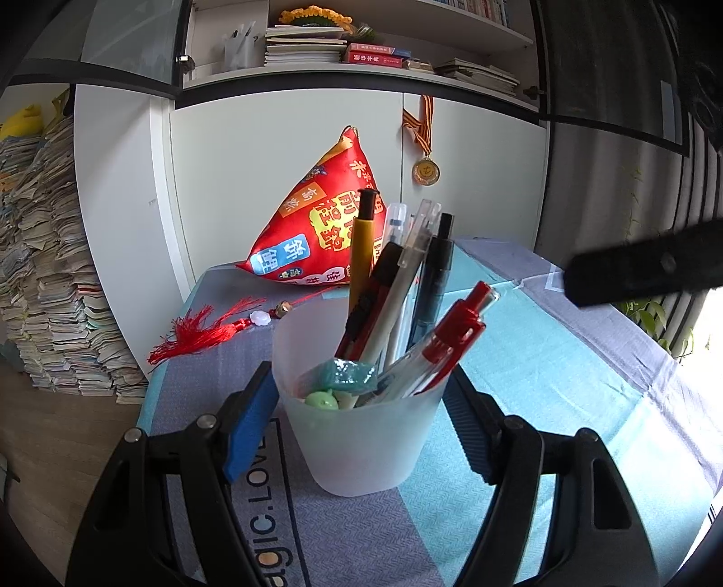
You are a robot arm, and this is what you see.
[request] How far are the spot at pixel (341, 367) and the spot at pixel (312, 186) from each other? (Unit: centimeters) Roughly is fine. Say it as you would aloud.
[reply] twenty-two centimetres
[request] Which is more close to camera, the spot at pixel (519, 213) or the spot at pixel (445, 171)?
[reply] the spot at pixel (445, 171)
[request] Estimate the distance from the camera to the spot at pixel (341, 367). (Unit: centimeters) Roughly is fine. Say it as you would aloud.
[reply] ten centimetres
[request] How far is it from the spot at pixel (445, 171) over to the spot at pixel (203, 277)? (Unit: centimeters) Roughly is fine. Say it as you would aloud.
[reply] fifty-eight centimetres
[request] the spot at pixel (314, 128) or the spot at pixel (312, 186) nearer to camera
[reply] the spot at pixel (312, 186)
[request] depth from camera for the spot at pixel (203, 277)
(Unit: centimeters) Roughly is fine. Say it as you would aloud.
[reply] thirty-six centimetres
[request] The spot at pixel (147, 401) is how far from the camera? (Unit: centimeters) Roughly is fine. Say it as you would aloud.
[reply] sixteen centimetres
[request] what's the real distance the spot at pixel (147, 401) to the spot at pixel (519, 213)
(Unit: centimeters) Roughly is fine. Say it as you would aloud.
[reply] ninety-six centimetres
